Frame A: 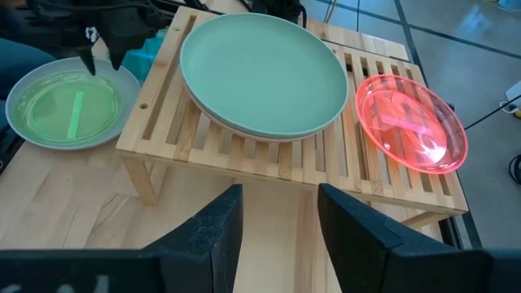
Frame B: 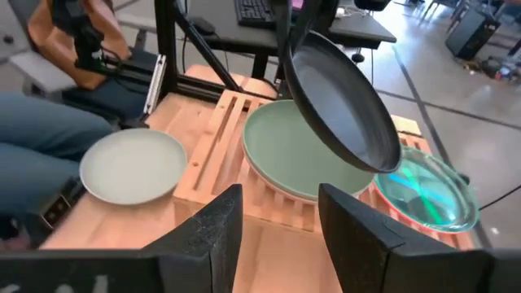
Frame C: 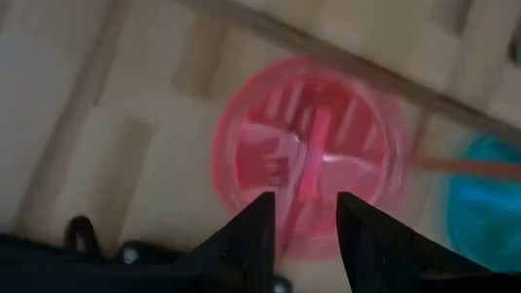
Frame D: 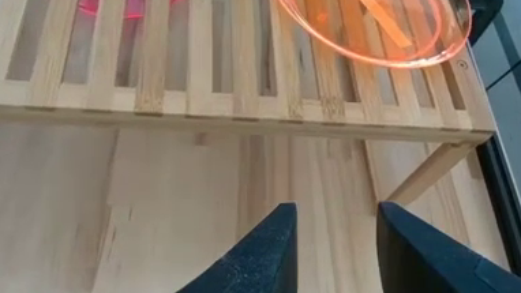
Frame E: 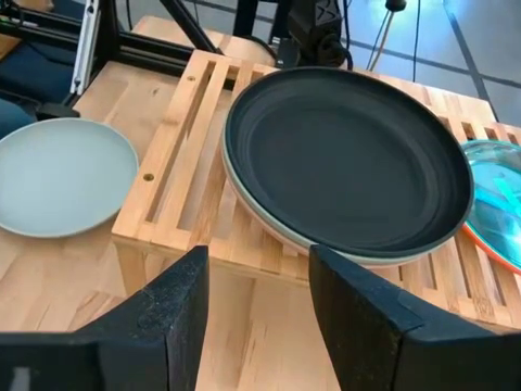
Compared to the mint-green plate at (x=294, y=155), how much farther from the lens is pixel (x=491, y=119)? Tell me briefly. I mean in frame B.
2358 mm, approximately.

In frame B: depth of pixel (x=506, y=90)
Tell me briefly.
It's roughly 3357 mm from the lens.

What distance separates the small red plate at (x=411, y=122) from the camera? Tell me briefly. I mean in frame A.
It's 341 mm away.

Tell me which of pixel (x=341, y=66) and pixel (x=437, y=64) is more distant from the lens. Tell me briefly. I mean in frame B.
It's pixel (x=437, y=64).

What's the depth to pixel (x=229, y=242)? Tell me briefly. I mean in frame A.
The camera is 77 mm from pixel (x=229, y=242).

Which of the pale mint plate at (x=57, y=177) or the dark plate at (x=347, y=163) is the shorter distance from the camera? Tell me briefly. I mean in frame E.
Closer: the dark plate

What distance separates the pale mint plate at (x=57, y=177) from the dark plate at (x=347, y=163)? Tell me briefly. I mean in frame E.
approx 372 mm

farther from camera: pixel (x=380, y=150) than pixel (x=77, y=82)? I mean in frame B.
No

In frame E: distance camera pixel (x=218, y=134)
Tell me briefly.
Its depth is about 329 mm.

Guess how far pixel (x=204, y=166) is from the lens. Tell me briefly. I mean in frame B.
365 mm from the camera.

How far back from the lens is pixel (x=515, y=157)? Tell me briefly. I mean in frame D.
I'd say 1569 mm.

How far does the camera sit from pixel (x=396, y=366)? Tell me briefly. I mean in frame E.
Pixel (x=396, y=366) sits about 64 mm away.

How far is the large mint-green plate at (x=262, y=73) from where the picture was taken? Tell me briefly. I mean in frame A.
Estimated at 291 mm.

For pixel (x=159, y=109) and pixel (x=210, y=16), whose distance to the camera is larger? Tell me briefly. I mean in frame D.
Pixel (x=210, y=16) is the farther one.

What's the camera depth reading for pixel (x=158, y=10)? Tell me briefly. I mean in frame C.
It's about 231 mm away.

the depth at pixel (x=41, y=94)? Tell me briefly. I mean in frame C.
Maybe 224 mm.

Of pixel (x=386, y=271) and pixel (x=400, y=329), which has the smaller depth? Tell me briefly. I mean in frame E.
The nearer one is pixel (x=400, y=329).

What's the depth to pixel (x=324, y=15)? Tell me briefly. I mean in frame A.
It's about 2293 mm away.

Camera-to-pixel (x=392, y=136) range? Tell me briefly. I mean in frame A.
It's 325 mm away.

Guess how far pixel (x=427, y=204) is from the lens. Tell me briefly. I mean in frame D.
448 mm or so.

